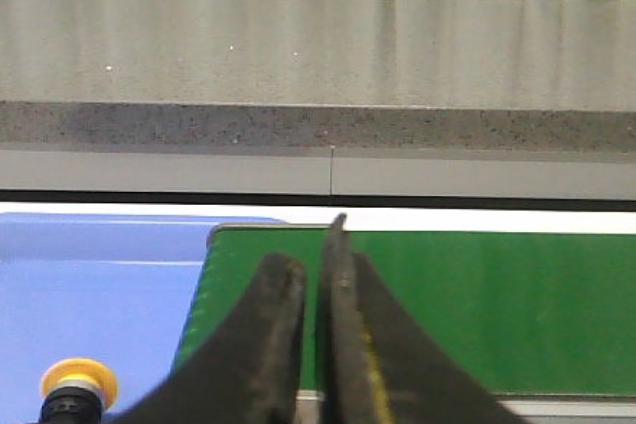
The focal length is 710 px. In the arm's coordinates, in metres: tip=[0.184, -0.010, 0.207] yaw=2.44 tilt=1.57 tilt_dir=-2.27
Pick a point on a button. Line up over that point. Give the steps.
Button: pixel (71, 400)
Where the gripper would land: below the picture
Gap right in the picture ≈ -0.125 m
Gap up in the picture ≈ 0.189 m
Picture right, in the arm's axes = (cos(yaw), sin(yaw)) = (cos(2.44), sin(2.44)) = (-0.764, 0.645)
Picture up, in the arm's axes = (-sin(yaw), cos(yaw)) = (-0.645, -0.764)
Move = gap right · picture right + gap up · picture up = -0.125 · (-0.764, 0.645) + 0.189 · (-0.645, -0.764) = (-0.026, -0.225) m
Goal = tip + move = (0.184, -0.010) + (-0.026, -0.225) = (0.158, -0.235) m
Distance to move = √((-0.026)² + (-0.225)²) = 0.226 m
Already lined up (within 0.02 m)? 0.226 ≥ 0.02, so no
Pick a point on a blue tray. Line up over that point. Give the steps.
Blue tray: pixel (15, 296)
Where the gripper would land: below the picture
Gap right in the picture ≈ -0.208 m
Gap up in the picture ≈ 0.323 m
Picture right, in the arm's axes = (cos(yaw), sin(yaw)) = (cos(2.44), sin(2.44)) = (-0.764, 0.645)
Picture up, in the arm's axes = (-sin(yaw), cos(yaw)) = (-0.645, -0.764)
Move = gap right · picture right + gap up · picture up = -0.208 · (-0.764, 0.645) + 0.323 · (-0.645, -0.764) = (-0.049, -0.381) m
Goal = tip + move = (0.184, -0.010) + (-0.049, -0.381) = (0.135, -0.391) m
Distance to move = √((-0.049)² + (-0.381)²) = 0.384 m
Already lined up (within 0.02 m)? 0.384 ≥ 0.02, so no
